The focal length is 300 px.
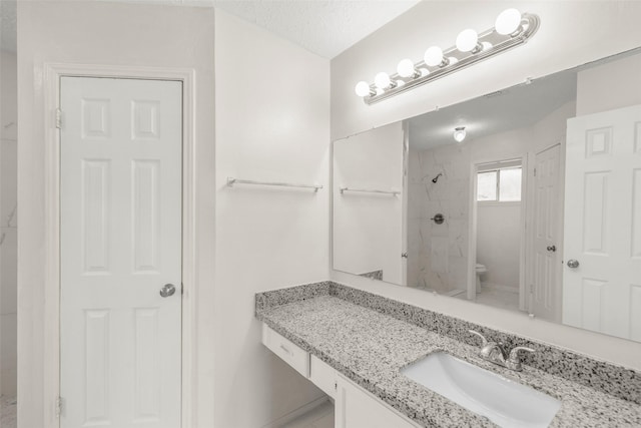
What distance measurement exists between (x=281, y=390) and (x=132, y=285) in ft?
3.53

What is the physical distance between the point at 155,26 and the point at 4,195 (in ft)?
5.41

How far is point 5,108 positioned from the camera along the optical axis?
2.08 metres

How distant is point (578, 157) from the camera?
1040 mm

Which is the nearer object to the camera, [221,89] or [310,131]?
[221,89]

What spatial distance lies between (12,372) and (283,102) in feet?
8.78

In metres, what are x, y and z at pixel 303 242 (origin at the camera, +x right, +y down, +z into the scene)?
(-0.11, 0.18, 1.95)

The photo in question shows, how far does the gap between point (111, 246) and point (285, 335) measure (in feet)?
3.29

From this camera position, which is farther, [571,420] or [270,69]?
[270,69]

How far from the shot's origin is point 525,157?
1.20 metres

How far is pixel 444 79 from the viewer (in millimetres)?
1434

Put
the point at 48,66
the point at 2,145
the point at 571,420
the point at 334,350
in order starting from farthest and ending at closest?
the point at 2,145 → the point at 48,66 → the point at 334,350 → the point at 571,420

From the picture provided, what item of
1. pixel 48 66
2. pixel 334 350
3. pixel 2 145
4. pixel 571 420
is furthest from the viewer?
pixel 2 145

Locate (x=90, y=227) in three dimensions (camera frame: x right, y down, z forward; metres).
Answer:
(-1.17, 0.07, 1.52)

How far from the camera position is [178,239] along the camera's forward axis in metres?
1.61

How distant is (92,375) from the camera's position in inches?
60.5

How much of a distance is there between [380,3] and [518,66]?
766 millimetres

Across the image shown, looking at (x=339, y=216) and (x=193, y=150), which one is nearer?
(x=193, y=150)

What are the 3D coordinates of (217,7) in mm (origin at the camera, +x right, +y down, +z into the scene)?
(-538, -1080, 1572)

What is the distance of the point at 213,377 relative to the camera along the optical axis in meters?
1.60

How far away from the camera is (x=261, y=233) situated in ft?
5.79

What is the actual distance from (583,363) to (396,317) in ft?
2.55

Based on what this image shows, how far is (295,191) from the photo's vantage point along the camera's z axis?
1.90 metres
